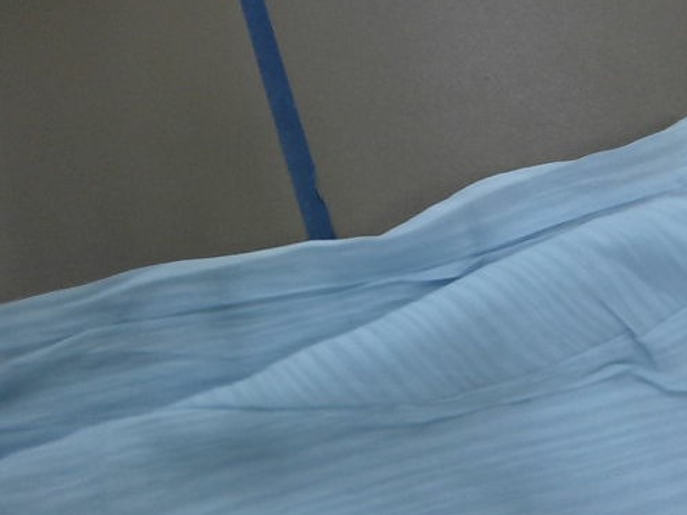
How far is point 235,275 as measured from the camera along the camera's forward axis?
0.733ft

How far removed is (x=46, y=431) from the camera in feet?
0.706

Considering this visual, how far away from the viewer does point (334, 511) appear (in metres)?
0.197

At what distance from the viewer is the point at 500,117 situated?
9.34 inches

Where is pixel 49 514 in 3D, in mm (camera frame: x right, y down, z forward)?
(-86, 75, 196)

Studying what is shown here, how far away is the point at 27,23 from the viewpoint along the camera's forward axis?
0.949ft

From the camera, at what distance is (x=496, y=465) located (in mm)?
193

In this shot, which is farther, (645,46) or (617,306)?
(645,46)

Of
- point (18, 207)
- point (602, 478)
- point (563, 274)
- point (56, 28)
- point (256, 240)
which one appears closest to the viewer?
point (602, 478)

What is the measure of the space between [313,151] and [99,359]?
0.105 metres

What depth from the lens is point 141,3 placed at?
283 millimetres

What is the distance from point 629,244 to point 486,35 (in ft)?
0.329

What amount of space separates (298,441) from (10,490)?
8.6cm

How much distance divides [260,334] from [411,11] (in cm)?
14.4

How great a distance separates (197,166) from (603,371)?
0.163 meters

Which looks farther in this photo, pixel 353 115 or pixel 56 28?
pixel 56 28

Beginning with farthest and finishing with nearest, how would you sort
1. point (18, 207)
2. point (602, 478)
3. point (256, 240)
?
1. point (18, 207)
2. point (256, 240)
3. point (602, 478)

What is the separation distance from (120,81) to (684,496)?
0.253 meters

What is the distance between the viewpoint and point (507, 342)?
201 mm

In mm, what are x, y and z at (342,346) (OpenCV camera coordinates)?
(0, 28, 205)

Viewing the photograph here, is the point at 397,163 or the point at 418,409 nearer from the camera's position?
the point at 418,409

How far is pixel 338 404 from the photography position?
201 millimetres

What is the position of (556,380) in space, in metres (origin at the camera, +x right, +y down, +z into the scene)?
(0.066, 0.038, 0.198)
